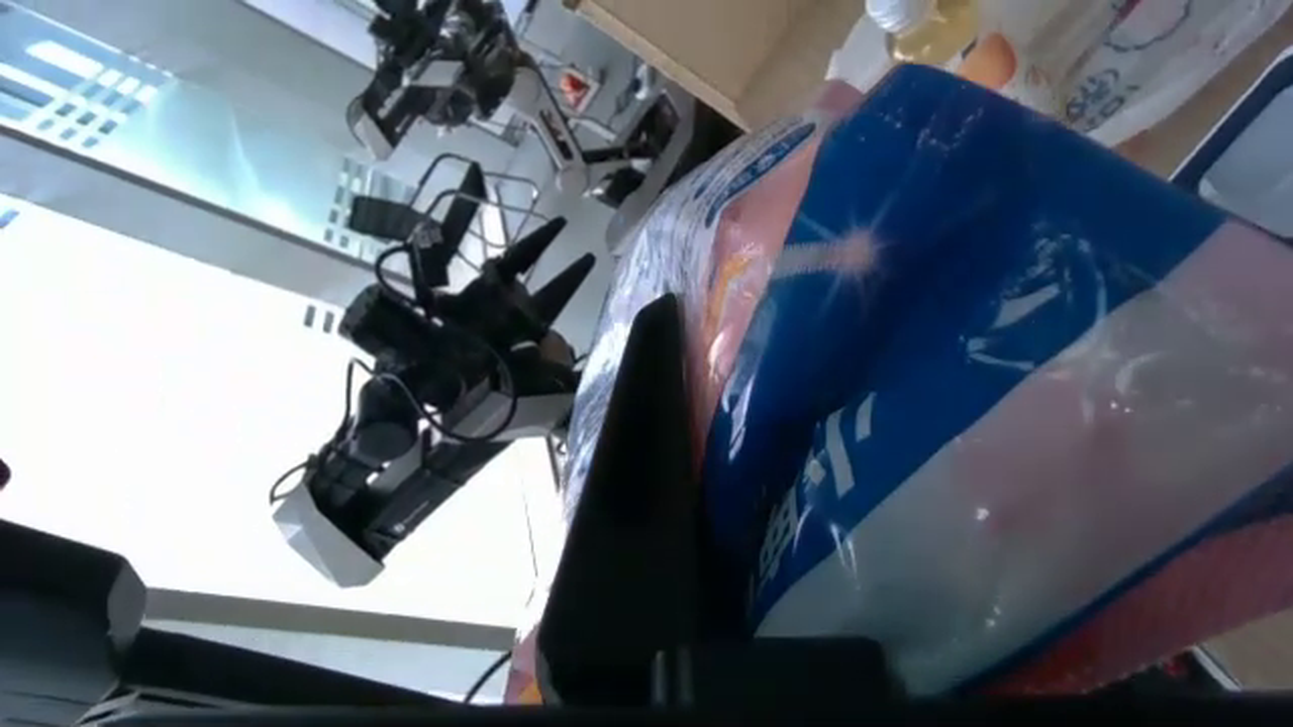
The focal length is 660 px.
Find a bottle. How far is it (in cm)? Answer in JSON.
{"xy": [918, 37], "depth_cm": 43.8}
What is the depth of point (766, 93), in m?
0.846
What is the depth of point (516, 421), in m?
0.606
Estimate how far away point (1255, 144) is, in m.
0.344
